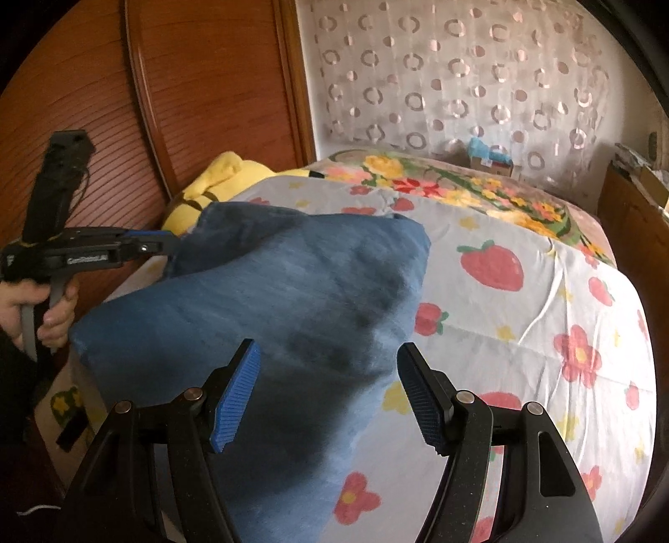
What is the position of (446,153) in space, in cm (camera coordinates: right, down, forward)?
(88.7, -91.9, 161.3)

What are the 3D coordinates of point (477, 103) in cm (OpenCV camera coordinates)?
(103.2, -118.5, 124.1)

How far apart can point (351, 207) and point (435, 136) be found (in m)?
1.731

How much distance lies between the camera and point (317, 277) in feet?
0.534

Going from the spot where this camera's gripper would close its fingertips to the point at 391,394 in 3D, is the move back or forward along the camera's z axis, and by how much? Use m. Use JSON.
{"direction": "forward", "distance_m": 0.030}

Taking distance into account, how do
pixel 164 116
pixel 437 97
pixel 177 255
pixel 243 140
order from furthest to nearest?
pixel 437 97 → pixel 243 140 → pixel 164 116 → pixel 177 255

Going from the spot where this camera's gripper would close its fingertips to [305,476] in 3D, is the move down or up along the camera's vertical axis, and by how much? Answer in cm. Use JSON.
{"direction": "down", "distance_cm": 5.5}

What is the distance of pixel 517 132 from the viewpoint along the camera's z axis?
1.202m

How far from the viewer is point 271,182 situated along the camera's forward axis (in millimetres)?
442

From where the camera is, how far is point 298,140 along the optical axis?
1.152m

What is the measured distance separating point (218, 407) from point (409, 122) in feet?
6.706

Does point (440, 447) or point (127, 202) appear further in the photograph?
point (127, 202)

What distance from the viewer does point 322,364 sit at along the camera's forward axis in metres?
0.132

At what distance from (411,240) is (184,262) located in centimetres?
20.0

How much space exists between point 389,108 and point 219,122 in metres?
1.396

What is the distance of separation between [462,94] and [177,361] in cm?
199.8

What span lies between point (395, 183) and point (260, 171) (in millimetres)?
606

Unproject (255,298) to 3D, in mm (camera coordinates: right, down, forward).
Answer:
(-45, 14, 157)

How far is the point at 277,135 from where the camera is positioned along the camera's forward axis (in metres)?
1.021

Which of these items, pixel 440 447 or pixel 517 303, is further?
pixel 517 303

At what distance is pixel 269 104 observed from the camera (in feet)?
2.991

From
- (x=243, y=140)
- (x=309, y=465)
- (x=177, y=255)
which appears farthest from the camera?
(x=243, y=140)

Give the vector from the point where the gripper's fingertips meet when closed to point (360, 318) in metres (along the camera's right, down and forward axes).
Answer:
(0.018, -0.012, 0.016)

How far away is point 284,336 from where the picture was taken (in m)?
0.143

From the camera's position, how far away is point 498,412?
0.213ft

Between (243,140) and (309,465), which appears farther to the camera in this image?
(243,140)

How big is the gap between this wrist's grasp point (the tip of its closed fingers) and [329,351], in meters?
0.008
